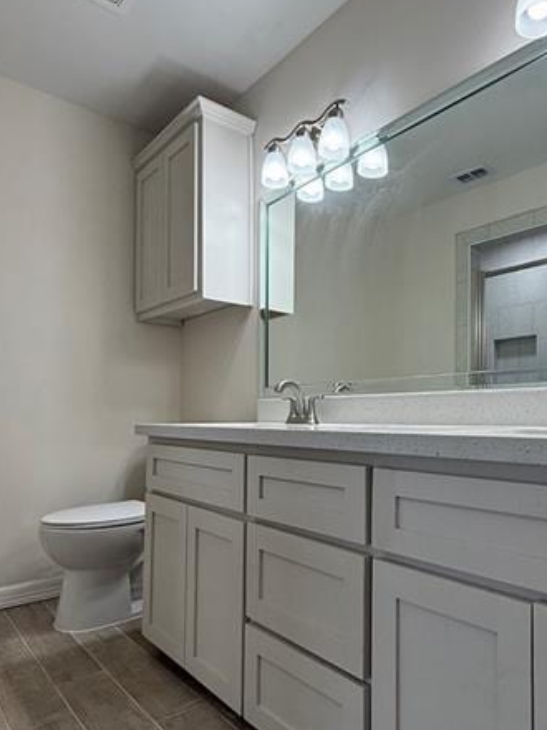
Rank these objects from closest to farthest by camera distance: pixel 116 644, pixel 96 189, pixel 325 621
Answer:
pixel 325 621 < pixel 116 644 < pixel 96 189

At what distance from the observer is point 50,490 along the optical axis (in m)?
2.44

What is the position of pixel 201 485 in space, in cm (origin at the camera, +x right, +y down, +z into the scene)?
(-21, 36, 149)

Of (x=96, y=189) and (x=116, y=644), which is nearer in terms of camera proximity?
(x=116, y=644)

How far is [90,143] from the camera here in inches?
107

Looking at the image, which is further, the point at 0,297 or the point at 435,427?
the point at 0,297

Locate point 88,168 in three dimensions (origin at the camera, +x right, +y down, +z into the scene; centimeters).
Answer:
(-90, -96, 270)

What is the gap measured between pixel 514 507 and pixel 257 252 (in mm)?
1808

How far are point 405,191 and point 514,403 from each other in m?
0.80

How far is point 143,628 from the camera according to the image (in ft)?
5.65

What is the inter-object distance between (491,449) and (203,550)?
976 mm

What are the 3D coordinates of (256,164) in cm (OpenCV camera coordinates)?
(-6, -89, 239)

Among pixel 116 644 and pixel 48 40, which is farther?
pixel 48 40

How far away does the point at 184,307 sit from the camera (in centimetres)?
240

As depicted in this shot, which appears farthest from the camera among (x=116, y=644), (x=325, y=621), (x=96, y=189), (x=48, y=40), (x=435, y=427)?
(x=96, y=189)

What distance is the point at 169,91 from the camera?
2575mm

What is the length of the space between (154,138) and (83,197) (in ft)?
1.65

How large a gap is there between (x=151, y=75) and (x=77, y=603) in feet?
7.54

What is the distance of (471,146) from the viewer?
1.49 meters

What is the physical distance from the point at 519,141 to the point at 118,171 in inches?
81.2

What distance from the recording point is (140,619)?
209 cm

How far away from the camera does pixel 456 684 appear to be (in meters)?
0.77

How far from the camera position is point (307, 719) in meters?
1.04
